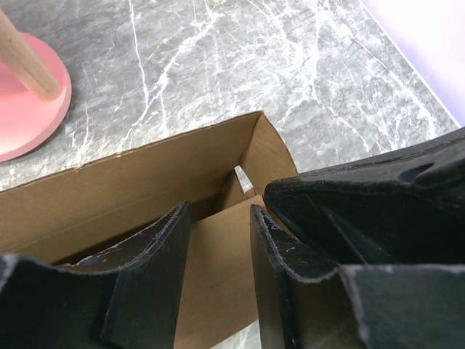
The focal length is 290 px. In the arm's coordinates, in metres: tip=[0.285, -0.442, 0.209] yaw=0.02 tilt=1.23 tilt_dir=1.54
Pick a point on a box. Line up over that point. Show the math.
Box: pixel (59, 216)
Going straight down, the gripper lands at: (219, 210)
Error right in the picture ≈ -0.075 m
Error up in the picture ≈ -0.007 m
Picture right, in the arm's axes = (cos(yaw), sin(yaw)) = (cos(0.02), sin(0.02)) = (1.000, 0.020)
Picture up, in the arm's axes = (-sin(yaw), cos(yaw)) = (-0.020, 1.000)
Move = error right × picture right + error up × picture up = -0.075 × (1.000, 0.020) + (-0.007) × (-0.020, 1.000) = (-0.075, -0.009) m
New position = tip + move = (0.285, -0.442) + (-0.075, -0.009) = (0.210, -0.451) m
Distance to move = √((-0.075)² + (-0.009)²) = 0.076 m
Lined up before the move (within 0.02 m)? 0.076 ≥ 0.02, so no
